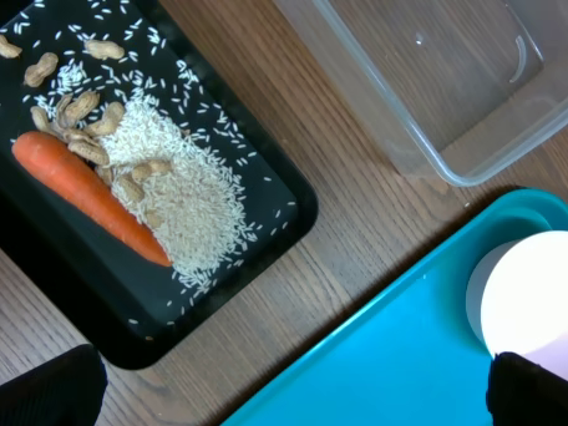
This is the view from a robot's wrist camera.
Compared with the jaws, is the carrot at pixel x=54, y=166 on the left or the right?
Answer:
Going by the photo, left.
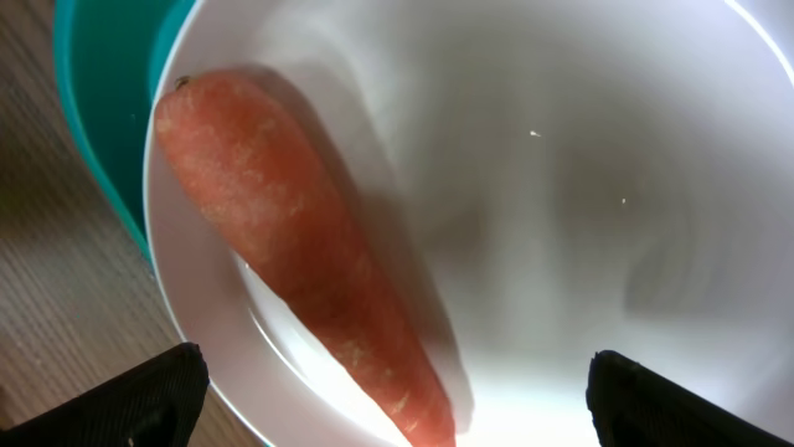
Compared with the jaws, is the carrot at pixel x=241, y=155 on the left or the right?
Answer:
Going by the photo, left.
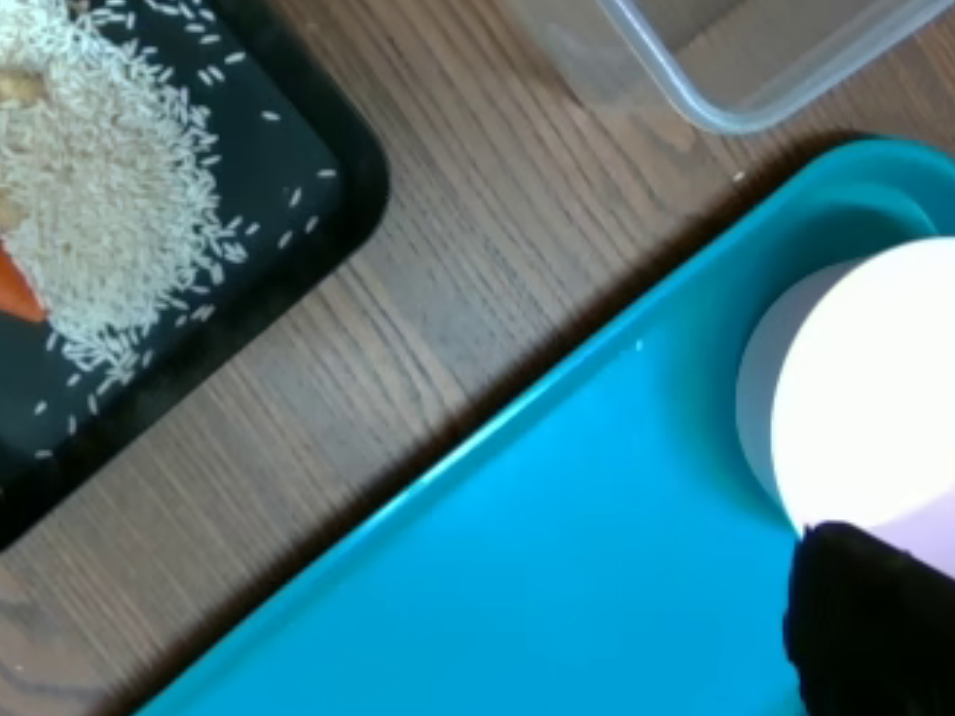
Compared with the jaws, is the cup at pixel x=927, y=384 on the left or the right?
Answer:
Going by the photo, right.
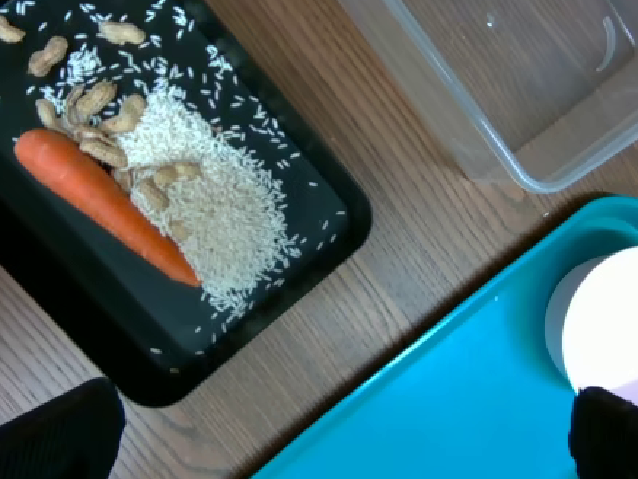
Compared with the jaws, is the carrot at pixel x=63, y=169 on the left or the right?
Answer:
Going by the photo, left.
